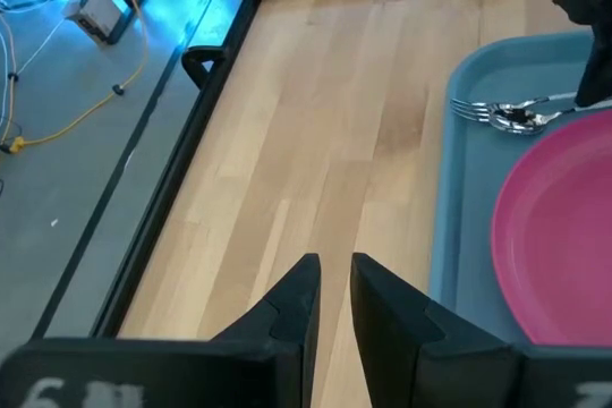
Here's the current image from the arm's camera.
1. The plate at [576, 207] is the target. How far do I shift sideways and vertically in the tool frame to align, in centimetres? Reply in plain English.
Shift 22.2 centimeters to the right and 4.9 centimeters down.
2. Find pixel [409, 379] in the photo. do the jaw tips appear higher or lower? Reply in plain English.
The jaw tips are higher in the photo.
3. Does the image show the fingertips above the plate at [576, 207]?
No.
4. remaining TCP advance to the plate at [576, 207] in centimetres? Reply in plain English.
19.1 centimeters ahead.
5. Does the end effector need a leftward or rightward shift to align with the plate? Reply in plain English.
That's right.
